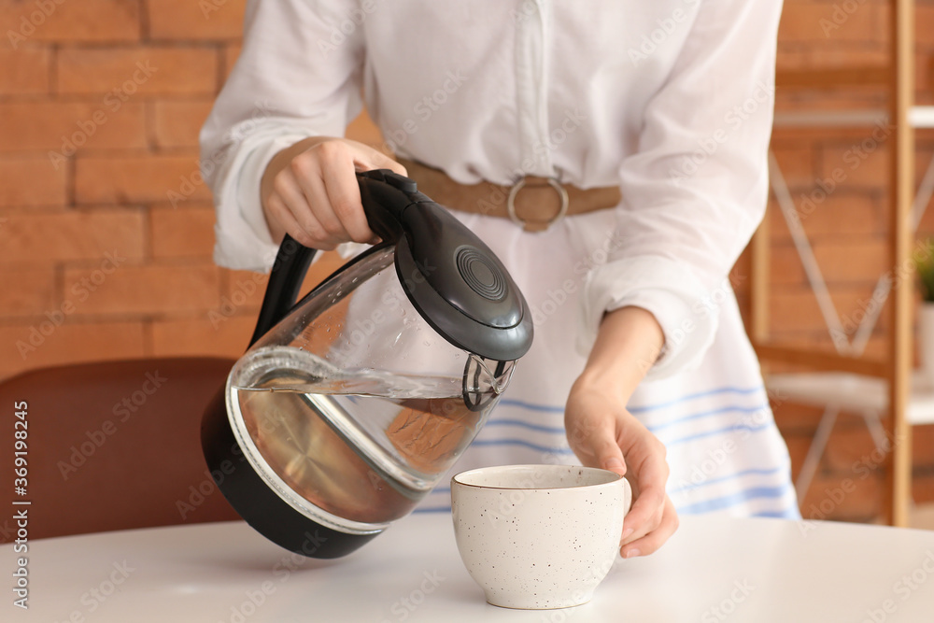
Let me know whether the glass kettle near (364, 376) is farther from the camera than 400 millimeters.
1: No
2: Yes
Answer:
2
Find the distance between the glass kettle near (364, 376) and the white ceramic cup near (539, 530).
1: 85 millimeters
2: 49 millimeters
3: 28 millimeters
4: 146 millimeters
Answer:
4
The black kettle lid or point (779, 475): which one is farther away from the camera?
1: the black kettle lid
2: point (779, 475)
Answer:
2
What's the depth to point (304, 397)?
1: 575 millimeters
2: 896 millimeters
Answer:
2
